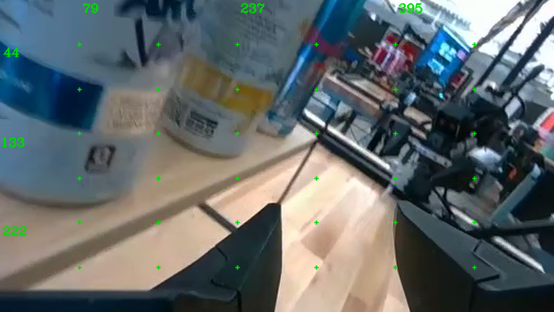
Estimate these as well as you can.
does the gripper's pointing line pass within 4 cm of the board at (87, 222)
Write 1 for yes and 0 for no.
0
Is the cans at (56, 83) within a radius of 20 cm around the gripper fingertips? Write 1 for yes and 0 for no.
1
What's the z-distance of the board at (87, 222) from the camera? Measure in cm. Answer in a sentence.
The camera's distance to the board at (87, 222) comes out to 12.3 cm.
